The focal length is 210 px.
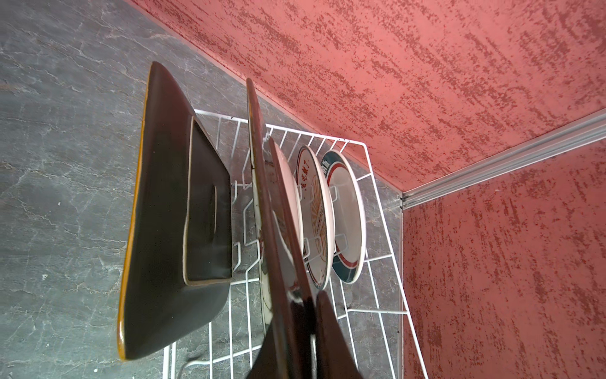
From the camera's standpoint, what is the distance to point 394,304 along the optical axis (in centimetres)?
47.0

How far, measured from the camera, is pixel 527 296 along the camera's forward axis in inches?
14.38

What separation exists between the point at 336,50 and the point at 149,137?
14.49 inches

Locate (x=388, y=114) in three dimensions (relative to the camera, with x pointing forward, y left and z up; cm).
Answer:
(47.3, -19.8, 14.5)

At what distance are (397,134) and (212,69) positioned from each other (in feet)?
1.444

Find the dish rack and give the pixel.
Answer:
(377,262)

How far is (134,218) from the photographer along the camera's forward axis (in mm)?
127

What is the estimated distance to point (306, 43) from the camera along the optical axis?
1.325 feet

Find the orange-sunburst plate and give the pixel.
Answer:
[316,210]

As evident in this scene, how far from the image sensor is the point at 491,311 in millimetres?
397

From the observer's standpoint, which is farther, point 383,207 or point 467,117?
point 383,207

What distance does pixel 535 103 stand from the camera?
384 millimetres

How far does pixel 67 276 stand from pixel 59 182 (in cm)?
11.3

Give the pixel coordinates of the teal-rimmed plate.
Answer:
[347,213]

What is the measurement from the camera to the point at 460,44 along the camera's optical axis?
342 mm

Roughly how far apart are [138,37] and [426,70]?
536 millimetres

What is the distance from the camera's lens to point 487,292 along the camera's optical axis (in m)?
0.413

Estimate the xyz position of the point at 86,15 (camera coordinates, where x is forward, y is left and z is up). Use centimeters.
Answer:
(36.6, 36.6, 27.2)

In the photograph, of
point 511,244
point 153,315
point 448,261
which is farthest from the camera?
point 448,261

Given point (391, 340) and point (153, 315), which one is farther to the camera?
point (391, 340)
